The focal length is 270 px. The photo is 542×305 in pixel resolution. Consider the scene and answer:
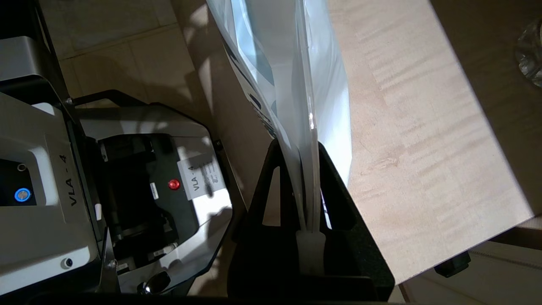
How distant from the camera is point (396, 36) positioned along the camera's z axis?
0.232m

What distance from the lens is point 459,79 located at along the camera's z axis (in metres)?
0.232

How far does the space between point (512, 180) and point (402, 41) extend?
0.147m

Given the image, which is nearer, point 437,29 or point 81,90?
point 437,29

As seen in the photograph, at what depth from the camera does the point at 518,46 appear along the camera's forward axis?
0.797 feet

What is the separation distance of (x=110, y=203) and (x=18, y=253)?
221 mm

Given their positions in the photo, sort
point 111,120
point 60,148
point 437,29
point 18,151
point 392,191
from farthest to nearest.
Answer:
point 111,120
point 60,148
point 18,151
point 437,29
point 392,191

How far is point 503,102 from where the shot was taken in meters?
0.234

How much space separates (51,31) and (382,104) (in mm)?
1195

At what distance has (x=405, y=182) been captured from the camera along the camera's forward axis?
0.212 meters

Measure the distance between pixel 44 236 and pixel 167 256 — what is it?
447 mm

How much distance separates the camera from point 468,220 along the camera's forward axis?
8.40 inches

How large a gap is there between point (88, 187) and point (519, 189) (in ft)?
1.480

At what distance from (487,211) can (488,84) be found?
0.109 meters

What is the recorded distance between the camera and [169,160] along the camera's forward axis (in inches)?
27.10

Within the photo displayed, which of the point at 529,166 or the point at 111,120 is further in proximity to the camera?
the point at 111,120

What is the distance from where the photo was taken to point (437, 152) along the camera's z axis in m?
0.219

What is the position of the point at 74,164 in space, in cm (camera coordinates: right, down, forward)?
(-23.9, 1.4, 32.6)

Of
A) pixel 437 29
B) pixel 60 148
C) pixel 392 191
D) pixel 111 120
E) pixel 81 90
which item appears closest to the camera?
pixel 392 191

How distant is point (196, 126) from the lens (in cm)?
71.3

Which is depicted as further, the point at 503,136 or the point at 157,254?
the point at 157,254

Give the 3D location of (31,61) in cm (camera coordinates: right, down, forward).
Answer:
(-28.3, -10.8, 31.8)

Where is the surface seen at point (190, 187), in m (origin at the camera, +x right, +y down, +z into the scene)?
(-0.204, 0.086, 0.679)
